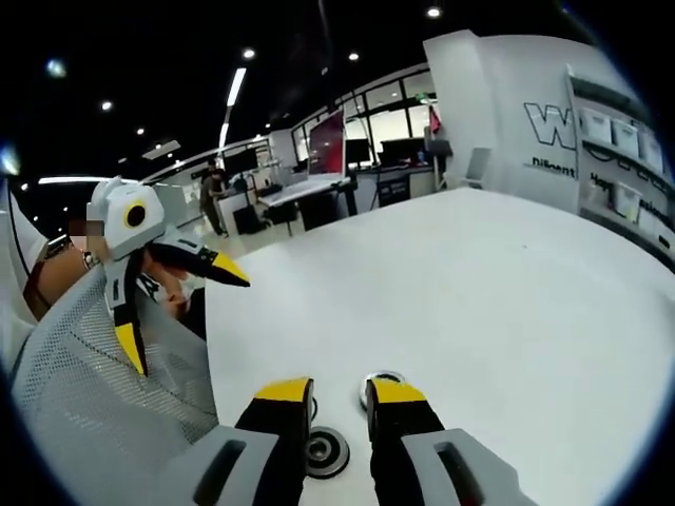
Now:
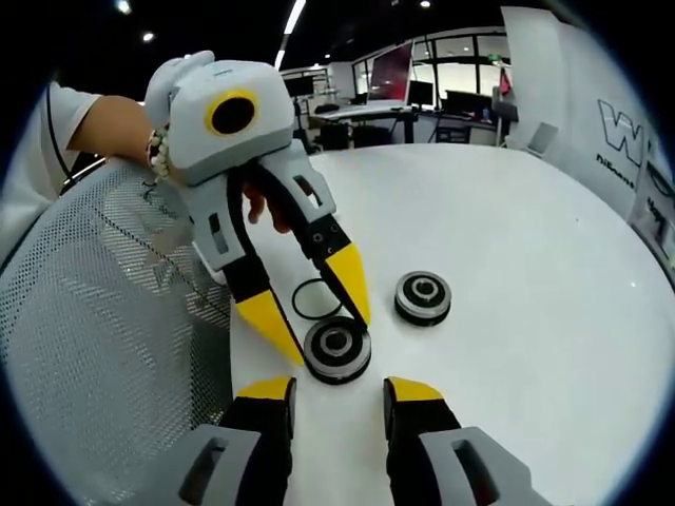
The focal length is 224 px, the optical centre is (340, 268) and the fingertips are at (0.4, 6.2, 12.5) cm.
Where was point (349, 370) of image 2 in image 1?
[334, 468]
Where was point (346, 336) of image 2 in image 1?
[325, 444]
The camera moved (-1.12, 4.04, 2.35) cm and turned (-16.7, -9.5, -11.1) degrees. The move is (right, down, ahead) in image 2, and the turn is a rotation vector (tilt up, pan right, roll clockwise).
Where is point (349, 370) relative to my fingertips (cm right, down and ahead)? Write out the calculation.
In image 1: (334, 468)
Lens distortion: too large to triangulate
Depth by eye ≈ 12.0 cm
Right of the camera ≈ 0.5 cm
Down from the camera ≈ 5.9 cm
Offset = (right, down, depth) - fingertips = (0.5, 5.9, 12.0) - (0.4, 6.2, 12.5) = (0.1, -0.3, -0.5) cm
Between the fingers? yes
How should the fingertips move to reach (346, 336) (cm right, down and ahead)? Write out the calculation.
In image 1: (325, 444)
Lens distortion: too large to triangulate
Depth by eye ≈ 13.3 cm
Right of the camera ≈ 0.4 cm
Down from the camera ≈ 4.2 cm
Offset = (right, down, depth) - fingertips = (0.4, 4.2, 13.3) - (0.4, 6.2, 12.5) = (0.0, -2.0, 0.8) cm
Between the fingers? no
